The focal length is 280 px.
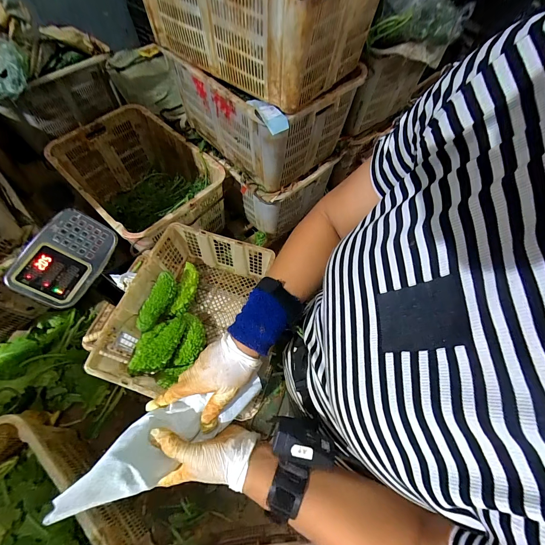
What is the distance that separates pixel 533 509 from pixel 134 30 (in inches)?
102.36

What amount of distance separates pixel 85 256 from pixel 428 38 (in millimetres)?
1325

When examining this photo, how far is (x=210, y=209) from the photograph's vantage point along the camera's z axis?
1214 mm

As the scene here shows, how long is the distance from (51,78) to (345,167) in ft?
4.959

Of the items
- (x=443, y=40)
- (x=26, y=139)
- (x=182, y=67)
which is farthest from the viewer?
(x=26, y=139)

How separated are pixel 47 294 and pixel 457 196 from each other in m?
0.834

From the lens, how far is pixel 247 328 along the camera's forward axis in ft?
1.176

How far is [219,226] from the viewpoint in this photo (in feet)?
4.542

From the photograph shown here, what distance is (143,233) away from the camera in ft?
3.225

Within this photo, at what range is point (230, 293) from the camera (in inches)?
37.53

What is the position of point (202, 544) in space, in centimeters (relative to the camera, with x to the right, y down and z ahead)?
(-25.2, 97.8, 102.0)

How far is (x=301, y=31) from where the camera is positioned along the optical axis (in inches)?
24.68

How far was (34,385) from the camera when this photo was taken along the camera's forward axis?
110.4 centimetres

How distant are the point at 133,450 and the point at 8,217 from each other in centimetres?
96.6

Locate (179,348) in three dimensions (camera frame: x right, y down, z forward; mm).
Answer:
(-266, 217, 803)

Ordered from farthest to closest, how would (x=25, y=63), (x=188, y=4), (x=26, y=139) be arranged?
1. (x=26, y=139)
2. (x=25, y=63)
3. (x=188, y=4)

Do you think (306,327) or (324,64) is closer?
(306,327)

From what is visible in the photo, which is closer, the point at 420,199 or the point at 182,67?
the point at 420,199

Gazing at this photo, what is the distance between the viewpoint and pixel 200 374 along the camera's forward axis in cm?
36.8

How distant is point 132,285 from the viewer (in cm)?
78.5

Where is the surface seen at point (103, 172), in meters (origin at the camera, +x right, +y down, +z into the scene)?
(-0.819, -0.484, 1.362)

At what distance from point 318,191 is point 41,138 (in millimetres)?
1445

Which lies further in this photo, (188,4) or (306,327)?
(188,4)
